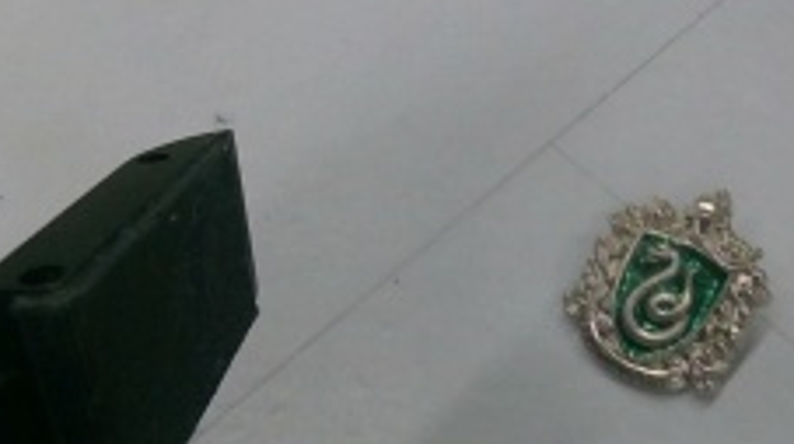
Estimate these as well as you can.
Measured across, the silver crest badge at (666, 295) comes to 3.2 cm.
